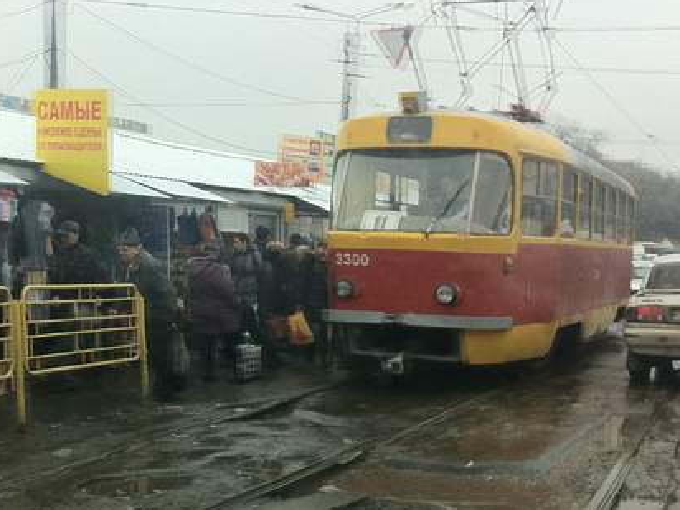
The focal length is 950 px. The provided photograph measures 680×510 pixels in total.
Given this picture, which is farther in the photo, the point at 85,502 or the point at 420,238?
the point at 420,238

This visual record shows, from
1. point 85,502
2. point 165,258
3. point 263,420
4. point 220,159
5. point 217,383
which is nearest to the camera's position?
point 85,502

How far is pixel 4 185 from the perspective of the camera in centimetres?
1181

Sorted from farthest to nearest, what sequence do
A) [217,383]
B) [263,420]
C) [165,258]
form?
[165,258], [217,383], [263,420]

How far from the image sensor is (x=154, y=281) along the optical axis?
10.0 meters

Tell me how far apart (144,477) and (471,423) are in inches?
131

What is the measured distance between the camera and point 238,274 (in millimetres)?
12375

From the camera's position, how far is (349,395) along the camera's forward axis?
10.6m

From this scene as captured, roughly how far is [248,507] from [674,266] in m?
8.01

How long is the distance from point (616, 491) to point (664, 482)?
19.8 inches

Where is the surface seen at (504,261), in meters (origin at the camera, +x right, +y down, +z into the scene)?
(1.75, 0.07, 10.06)

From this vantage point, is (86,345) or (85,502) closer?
(85,502)

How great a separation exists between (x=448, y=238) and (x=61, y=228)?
417cm

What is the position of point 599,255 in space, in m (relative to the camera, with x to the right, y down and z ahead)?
(3.86, 0.00, 14.02)

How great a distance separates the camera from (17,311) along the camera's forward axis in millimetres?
8297

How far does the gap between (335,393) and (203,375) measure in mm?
1703

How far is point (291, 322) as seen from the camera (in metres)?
12.1

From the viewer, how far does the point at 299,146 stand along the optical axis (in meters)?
24.9

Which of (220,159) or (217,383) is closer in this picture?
(217,383)

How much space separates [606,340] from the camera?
1761 centimetres

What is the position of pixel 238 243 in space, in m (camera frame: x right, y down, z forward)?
(-1.35, -0.15, 12.62)

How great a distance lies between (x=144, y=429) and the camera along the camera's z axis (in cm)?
845

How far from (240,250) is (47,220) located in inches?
131
